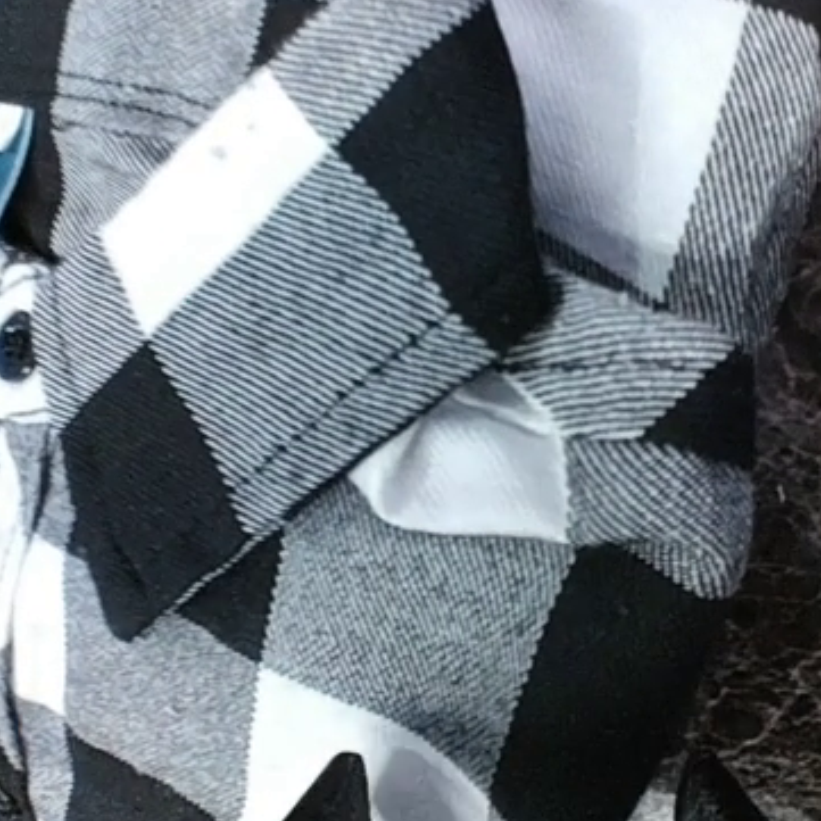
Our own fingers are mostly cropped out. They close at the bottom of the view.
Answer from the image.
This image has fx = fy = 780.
In the wrist camera frame, the gripper points at the check cloth at (321, 435) by going up.
The check cloth at (321, 435) sits 9 cm from the camera.
Horizontally, the check cloth at (321, 435) is offset from the gripper to the left.
